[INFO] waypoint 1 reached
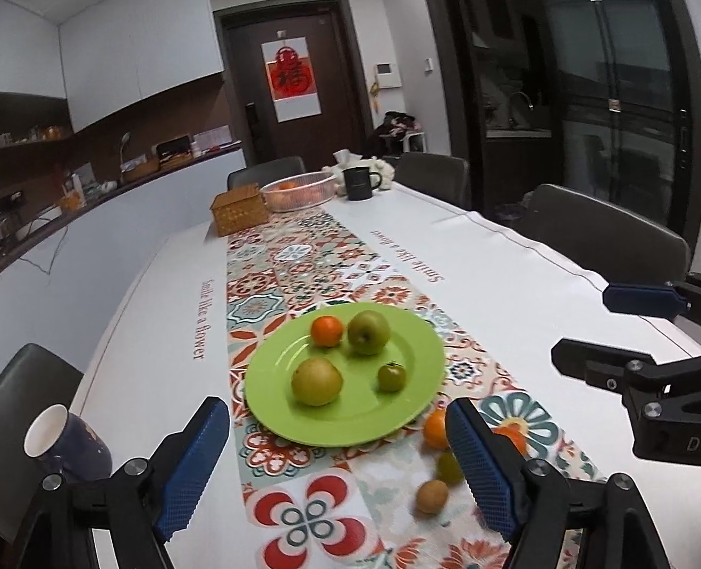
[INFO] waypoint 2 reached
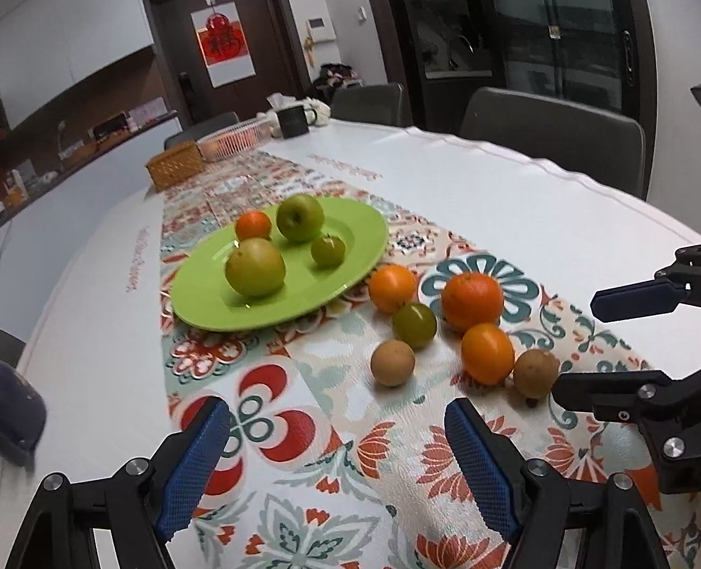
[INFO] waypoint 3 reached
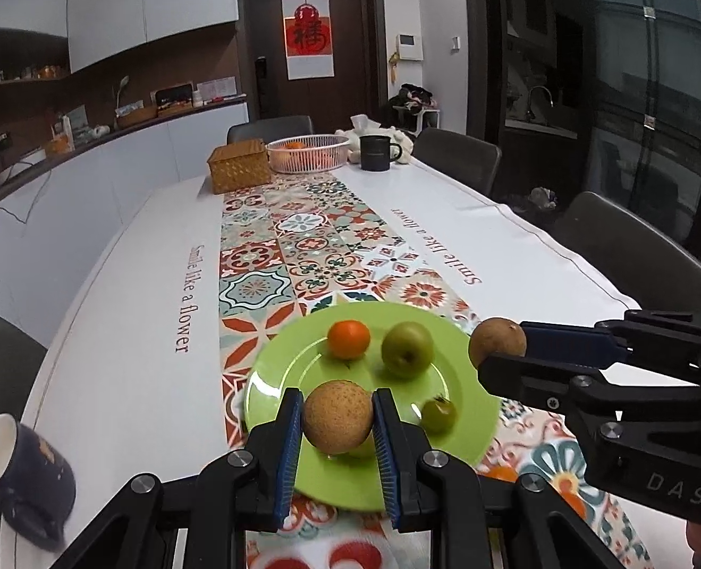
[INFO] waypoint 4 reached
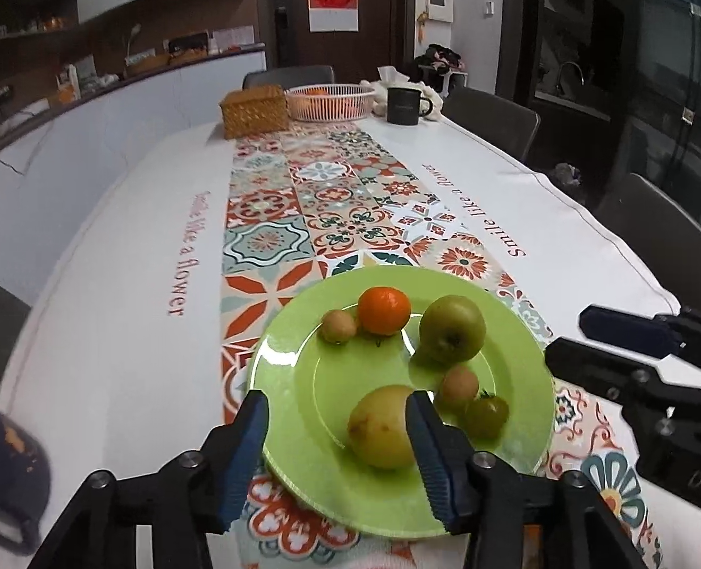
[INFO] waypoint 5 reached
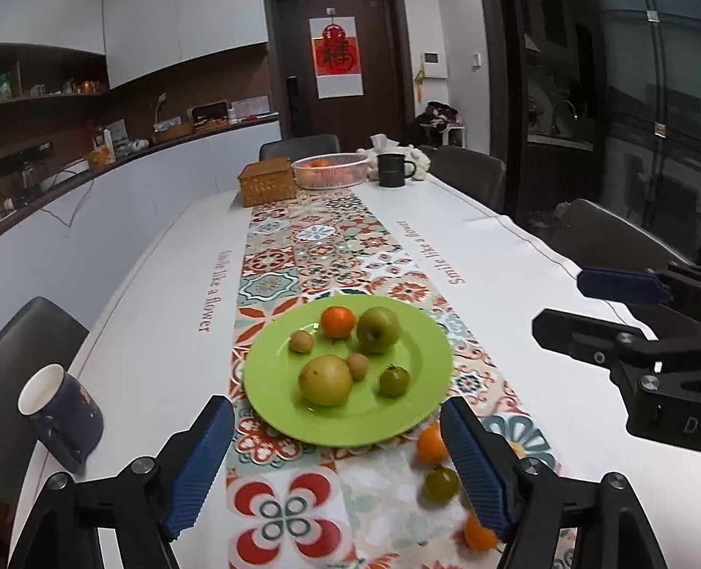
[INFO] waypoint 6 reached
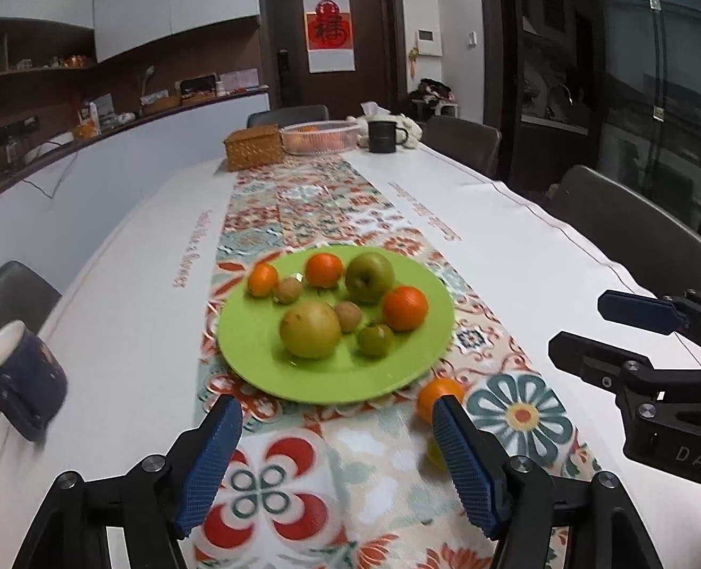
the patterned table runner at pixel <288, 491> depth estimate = 17.8 centimeters.
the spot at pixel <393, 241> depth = 44.5 centimeters.
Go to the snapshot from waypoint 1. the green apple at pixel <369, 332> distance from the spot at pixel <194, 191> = 186.5 centimeters.
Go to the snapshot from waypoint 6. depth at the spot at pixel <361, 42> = 195.8 centimeters.
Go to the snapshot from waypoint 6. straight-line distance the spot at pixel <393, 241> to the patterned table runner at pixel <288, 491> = 34.4 centimeters.
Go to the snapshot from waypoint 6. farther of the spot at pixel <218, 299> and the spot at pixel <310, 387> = The spot at pixel <218, 299>.
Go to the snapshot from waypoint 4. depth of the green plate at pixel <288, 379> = 21.4 centimeters.
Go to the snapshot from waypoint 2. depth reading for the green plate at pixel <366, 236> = 30.1 centimeters.
